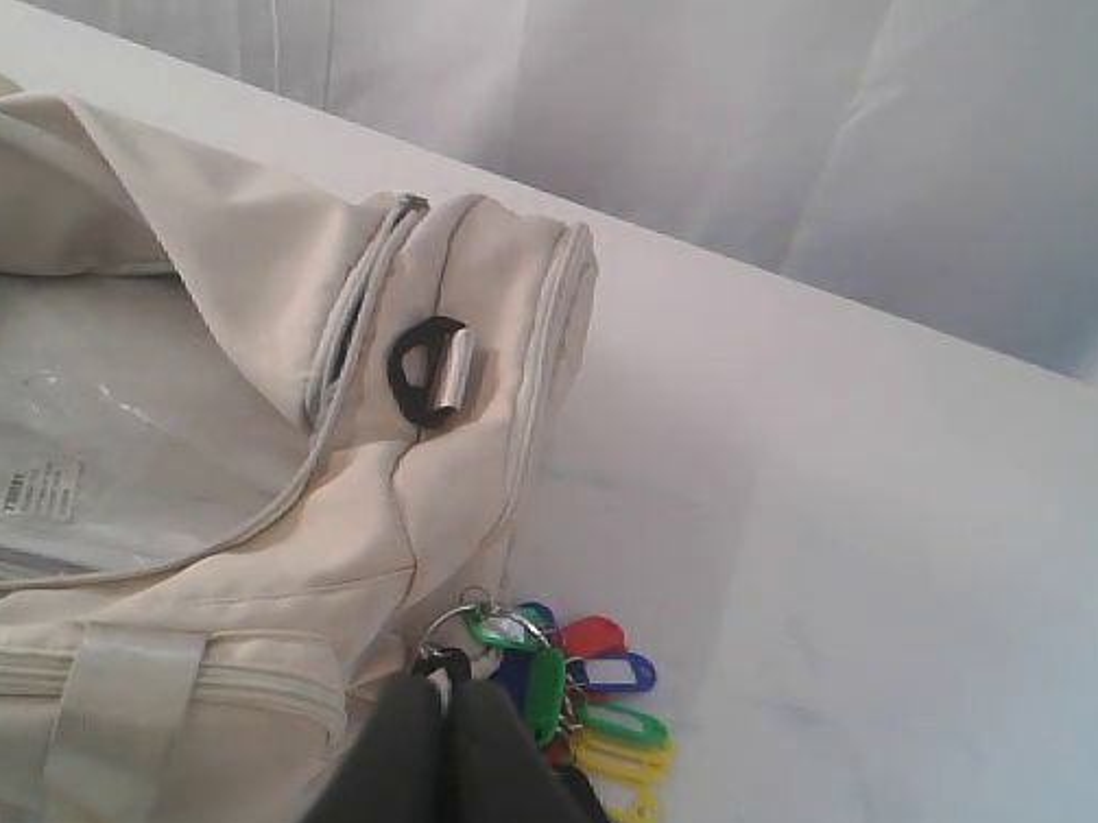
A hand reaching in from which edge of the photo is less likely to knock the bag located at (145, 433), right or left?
Right
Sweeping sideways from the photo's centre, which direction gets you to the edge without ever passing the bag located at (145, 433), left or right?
Right
